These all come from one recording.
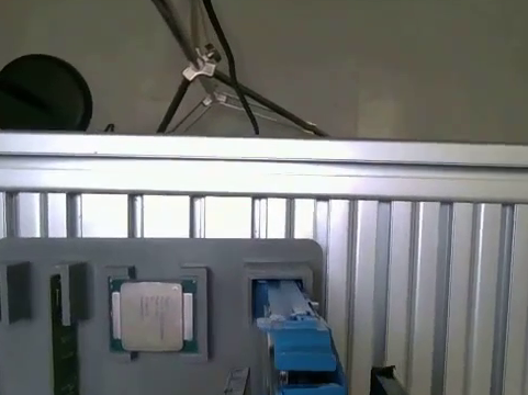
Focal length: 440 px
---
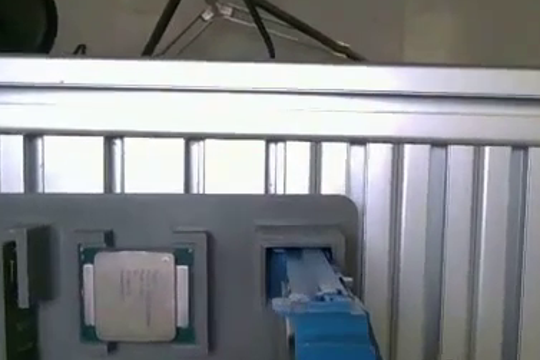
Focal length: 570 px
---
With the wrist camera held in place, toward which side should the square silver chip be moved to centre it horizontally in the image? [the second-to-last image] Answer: Right
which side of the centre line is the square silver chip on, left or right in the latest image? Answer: Left
